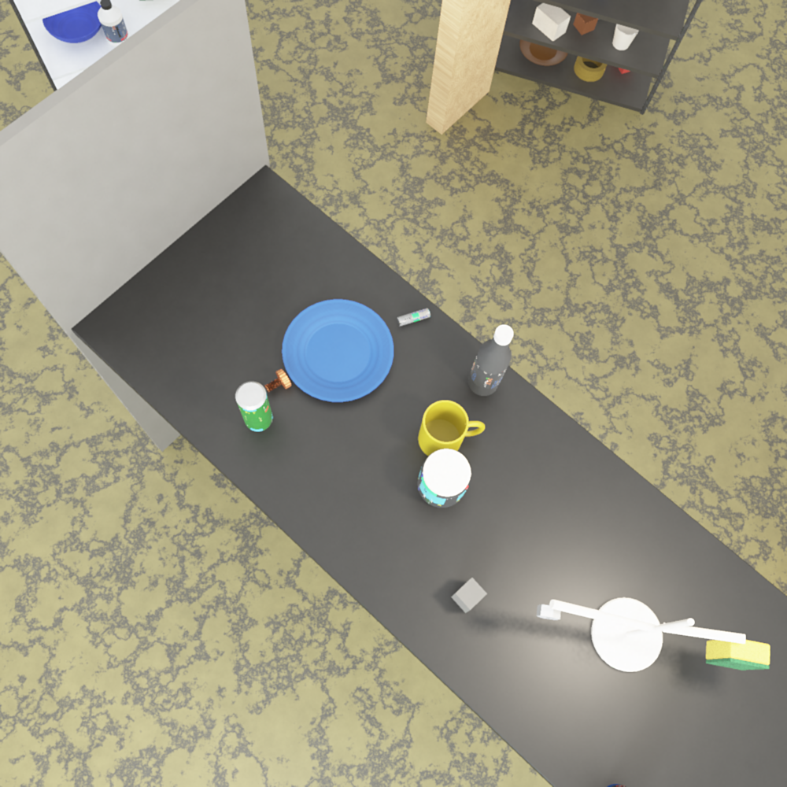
Input: The bottle seen at [491, 362] is it farther from camera than the sponge seen at [738, 655]?
Output: yes
Input: The plate seen at [338, 350] is it farther from camera than pixel [533, 298]?
Output: no
Input: The block seen at [469, 595] is it farther from camera than pixel [433, 300]?
Output: no
Input: Pixel [496, 341] is it farther from camera than pixel [308, 123]?
Output: no
Input: Pixel [432, 155] is it farther from camera than pixel [628, 659]?
Output: yes
